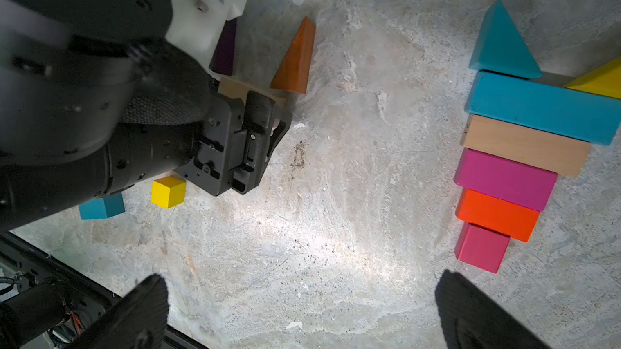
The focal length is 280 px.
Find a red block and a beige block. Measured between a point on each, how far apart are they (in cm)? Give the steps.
Red block: at (480, 249), depth ≈ 21.9 cm
Beige block: at (557, 153), depth ≈ 20.0 cm
Gap across the image ≈ 8.3 cm
Depth gap = 21.9 − 20.0 = 1.9 cm
Straight-line distance = √(gap across the image² + depth gap²) = √(8.3² + 1.9²) = 8.5 cm
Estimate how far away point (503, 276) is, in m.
0.228
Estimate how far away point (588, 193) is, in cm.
20.7
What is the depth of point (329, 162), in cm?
26.2
